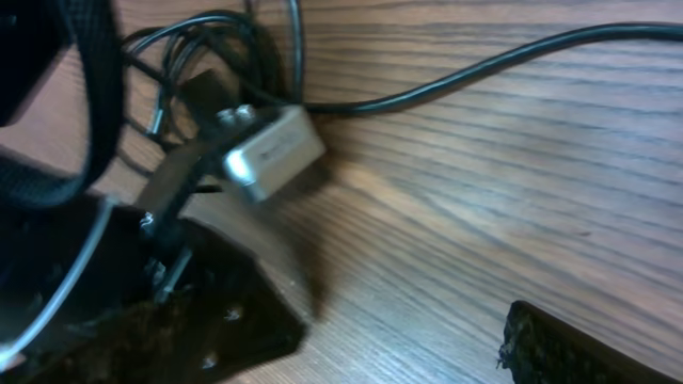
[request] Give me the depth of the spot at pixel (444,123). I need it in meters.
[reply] 0.168 m
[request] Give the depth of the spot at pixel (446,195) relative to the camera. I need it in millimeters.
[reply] 169 mm
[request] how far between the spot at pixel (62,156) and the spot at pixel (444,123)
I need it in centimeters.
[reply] 38.7 cm
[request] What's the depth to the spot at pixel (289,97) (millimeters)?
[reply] 213 mm
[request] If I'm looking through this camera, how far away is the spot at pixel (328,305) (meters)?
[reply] 0.203 m
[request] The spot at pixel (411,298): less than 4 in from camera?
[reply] no
